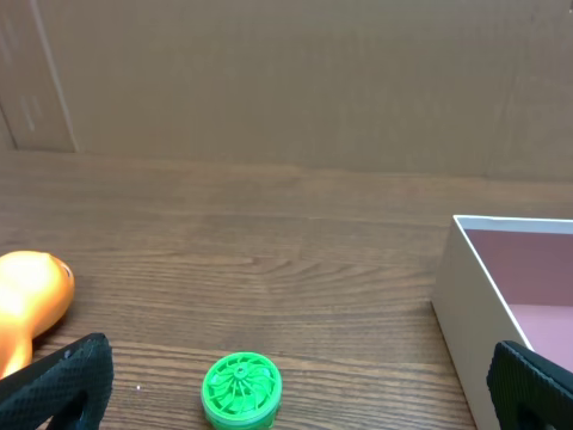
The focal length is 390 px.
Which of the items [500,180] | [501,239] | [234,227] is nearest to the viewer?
[501,239]

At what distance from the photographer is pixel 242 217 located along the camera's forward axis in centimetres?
47.3

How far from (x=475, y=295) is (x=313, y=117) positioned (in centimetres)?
38.3

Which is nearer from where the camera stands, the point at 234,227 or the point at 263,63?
the point at 234,227

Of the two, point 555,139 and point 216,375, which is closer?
point 216,375

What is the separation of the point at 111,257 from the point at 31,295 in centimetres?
12.0

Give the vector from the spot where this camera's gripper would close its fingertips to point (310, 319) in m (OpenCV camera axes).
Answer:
(0.018, 0.055, 0.234)

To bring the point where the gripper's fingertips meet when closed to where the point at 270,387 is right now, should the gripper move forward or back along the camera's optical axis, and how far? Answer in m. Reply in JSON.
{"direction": "forward", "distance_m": 0.149}

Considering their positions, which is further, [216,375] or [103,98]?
[103,98]

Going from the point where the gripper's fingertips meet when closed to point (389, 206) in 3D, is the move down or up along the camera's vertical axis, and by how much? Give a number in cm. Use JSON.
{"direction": "up", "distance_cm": 4.6}

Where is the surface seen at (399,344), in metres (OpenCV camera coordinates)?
(0.090, 0.103, 0.305)

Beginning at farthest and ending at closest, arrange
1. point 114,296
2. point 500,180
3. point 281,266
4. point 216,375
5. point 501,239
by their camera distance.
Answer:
point 500,180 → point 281,266 → point 114,296 → point 501,239 → point 216,375

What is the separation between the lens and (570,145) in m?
0.546

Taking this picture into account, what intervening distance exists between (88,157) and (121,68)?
6.27 inches

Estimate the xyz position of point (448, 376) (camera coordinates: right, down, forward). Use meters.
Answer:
(0.120, 0.120, 0.280)

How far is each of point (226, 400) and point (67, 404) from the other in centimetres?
17.4

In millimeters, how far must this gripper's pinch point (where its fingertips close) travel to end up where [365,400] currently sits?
198

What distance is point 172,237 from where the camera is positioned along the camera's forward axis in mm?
438

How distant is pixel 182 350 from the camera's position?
0.985ft

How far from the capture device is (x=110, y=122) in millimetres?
611

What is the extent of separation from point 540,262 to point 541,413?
297 millimetres

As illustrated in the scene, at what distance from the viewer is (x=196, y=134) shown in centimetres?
60.5

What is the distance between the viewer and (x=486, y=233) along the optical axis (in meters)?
0.307

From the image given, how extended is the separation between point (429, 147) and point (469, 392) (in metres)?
0.396

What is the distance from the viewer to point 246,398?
0.781 feet

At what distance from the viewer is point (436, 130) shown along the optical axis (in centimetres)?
55.8

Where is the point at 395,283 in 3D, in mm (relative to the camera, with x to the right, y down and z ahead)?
(106, 66, 370)
